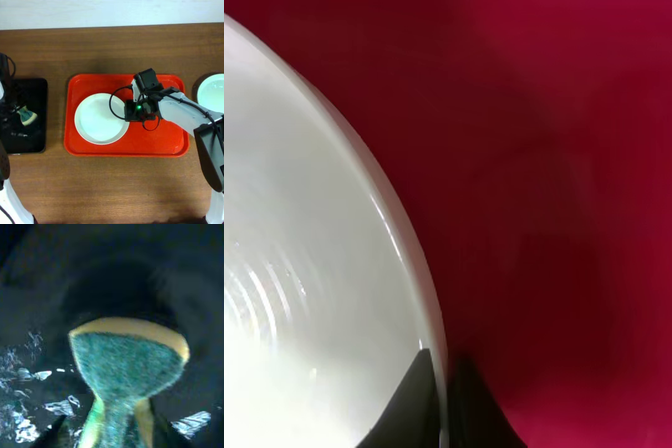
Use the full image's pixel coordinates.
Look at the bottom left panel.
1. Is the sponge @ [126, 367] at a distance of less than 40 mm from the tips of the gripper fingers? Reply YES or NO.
YES
